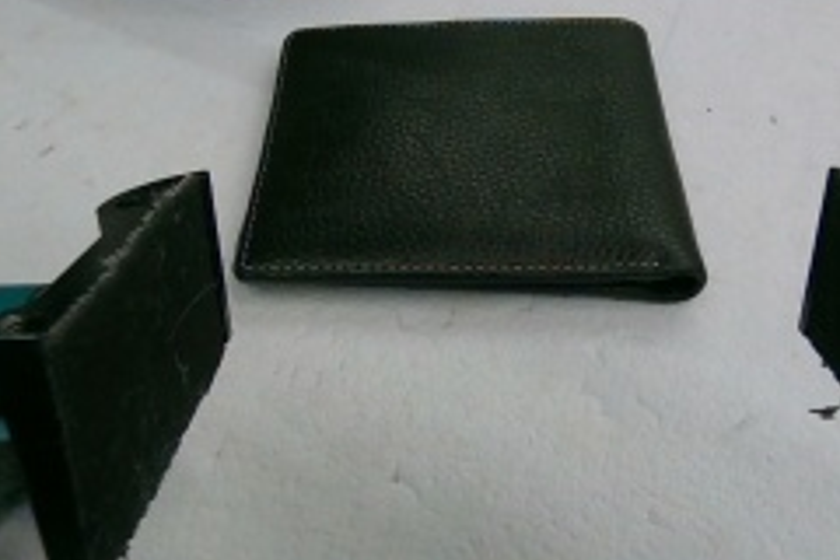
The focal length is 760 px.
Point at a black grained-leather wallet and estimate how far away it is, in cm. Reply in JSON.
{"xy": [467, 152], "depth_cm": 20.2}
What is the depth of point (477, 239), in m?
0.184
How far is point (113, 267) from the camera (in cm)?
7.8
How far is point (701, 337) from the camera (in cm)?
18.4
